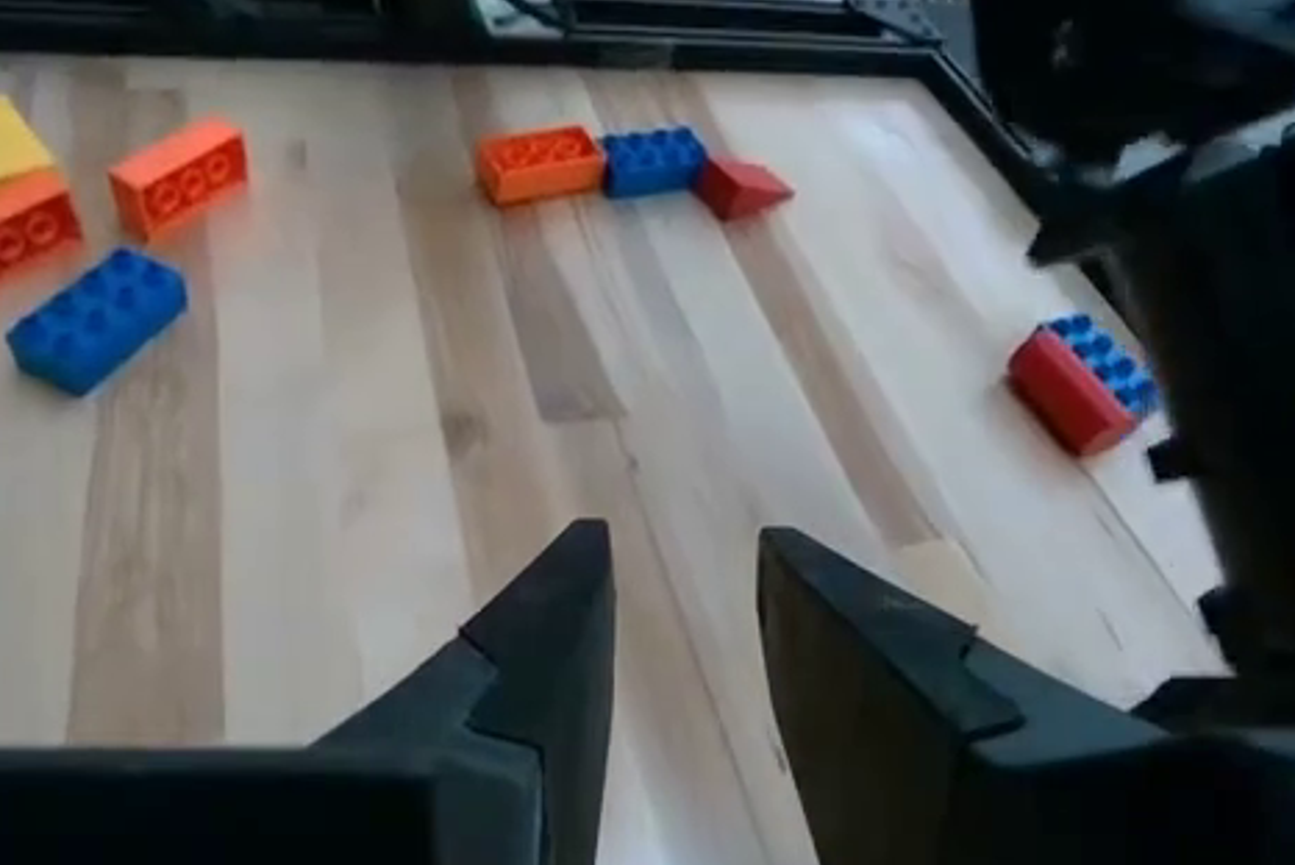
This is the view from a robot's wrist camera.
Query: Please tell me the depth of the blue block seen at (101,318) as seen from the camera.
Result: I'd say 0.360 m.
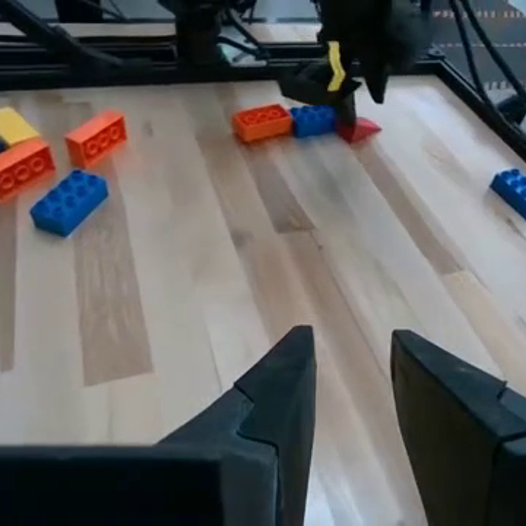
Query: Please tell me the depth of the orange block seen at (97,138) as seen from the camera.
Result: I'd say 0.477 m.
